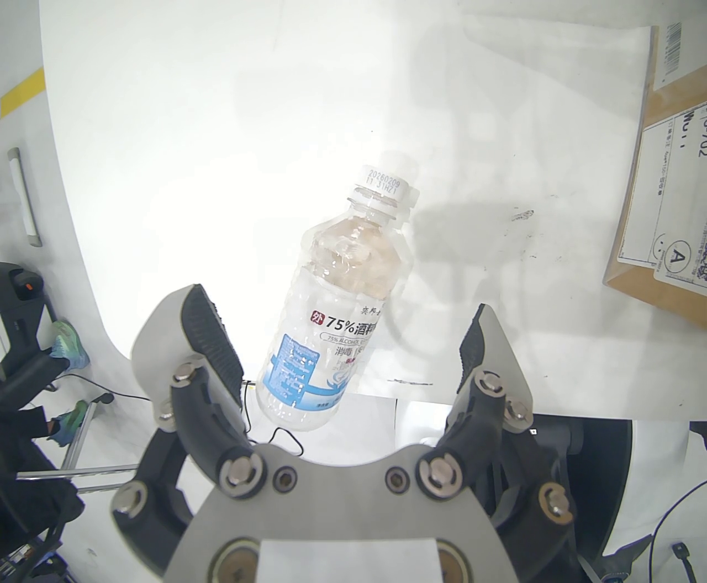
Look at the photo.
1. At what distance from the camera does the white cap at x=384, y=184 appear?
0.157 m
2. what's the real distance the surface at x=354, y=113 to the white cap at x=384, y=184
0.070 m
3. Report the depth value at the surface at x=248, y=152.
0.204 m
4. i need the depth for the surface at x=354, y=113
0.183 m
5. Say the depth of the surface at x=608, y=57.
0.143 m
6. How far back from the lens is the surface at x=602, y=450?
0.466 m
